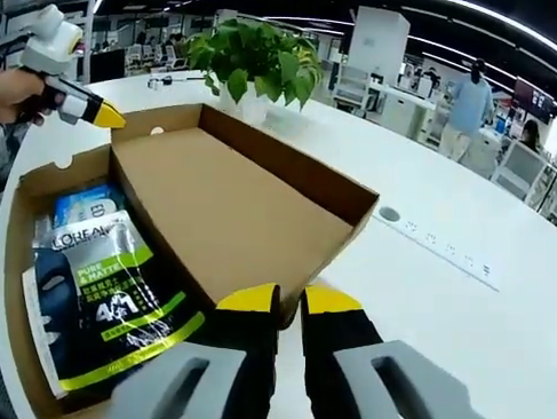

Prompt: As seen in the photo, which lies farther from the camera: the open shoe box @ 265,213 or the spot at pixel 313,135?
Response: The spot at pixel 313,135 is farther.

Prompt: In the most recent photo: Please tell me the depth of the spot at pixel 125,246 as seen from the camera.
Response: It's roughly 18.2cm from the lens.

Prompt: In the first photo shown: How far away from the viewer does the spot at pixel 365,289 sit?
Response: Close to 26.0cm.

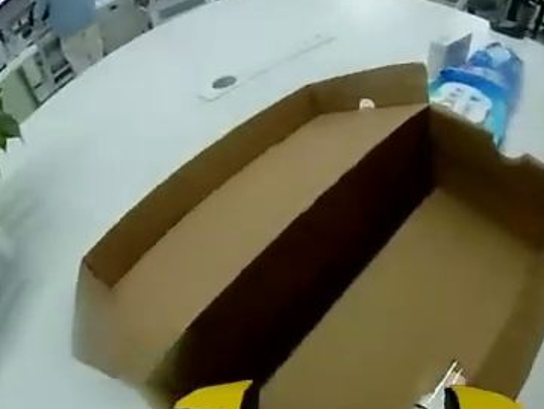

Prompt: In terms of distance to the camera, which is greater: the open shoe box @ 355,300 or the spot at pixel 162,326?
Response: I'd go with the open shoe box @ 355,300.

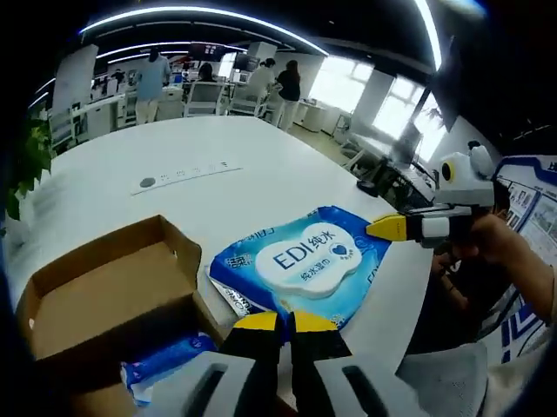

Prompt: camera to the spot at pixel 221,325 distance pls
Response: Around 19.5cm.

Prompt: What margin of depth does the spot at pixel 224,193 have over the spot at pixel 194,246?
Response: 23.3cm, approximately.

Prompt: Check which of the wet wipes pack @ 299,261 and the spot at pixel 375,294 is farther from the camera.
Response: That's the spot at pixel 375,294.

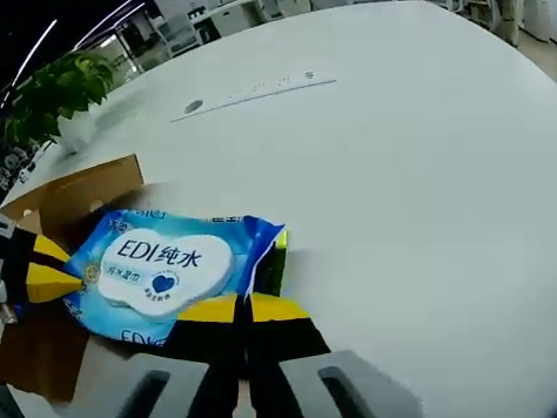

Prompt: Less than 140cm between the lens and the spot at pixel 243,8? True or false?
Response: false

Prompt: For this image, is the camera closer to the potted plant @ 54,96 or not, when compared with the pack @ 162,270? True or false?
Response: false

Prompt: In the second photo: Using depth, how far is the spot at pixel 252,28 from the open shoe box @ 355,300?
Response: That's roughly 64.0cm.

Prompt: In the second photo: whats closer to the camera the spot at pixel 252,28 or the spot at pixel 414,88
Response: The spot at pixel 414,88.

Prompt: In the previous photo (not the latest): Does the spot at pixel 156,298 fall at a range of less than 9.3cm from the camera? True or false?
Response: false

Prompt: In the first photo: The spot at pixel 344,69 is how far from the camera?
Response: It's 279.9cm away.

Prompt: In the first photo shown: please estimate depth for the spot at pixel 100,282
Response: The camera is 14.3cm from the spot at pixel 100,282.

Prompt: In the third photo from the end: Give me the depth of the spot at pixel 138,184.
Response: Close to 37.5cm.

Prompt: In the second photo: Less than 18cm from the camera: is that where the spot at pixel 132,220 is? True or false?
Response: false

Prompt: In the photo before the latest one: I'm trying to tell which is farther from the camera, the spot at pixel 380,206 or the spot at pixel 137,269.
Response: I'd go with the spot at pixel 380,206.

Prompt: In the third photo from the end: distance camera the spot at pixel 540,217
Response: I'd say 20.0cm.

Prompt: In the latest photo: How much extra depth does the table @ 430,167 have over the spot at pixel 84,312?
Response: 6.5cm.

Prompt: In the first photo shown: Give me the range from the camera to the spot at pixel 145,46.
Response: The spot at pixel 145,46 sits about 443.1cm away.

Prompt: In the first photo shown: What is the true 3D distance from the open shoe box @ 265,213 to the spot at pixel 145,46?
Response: I'd say 679.5cm.

